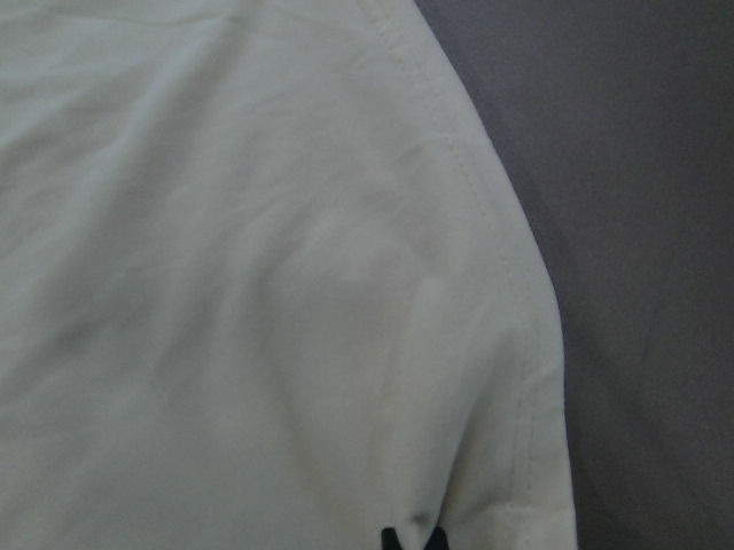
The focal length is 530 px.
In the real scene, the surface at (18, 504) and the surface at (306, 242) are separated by 123 mm, point to point.
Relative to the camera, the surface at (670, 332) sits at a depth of 163 mm.
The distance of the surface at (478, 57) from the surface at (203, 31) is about 110 mm.
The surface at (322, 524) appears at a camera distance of 156 mm.
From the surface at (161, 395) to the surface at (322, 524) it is 66 mm.
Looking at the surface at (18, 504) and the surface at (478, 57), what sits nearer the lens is the surface at (18, 504).
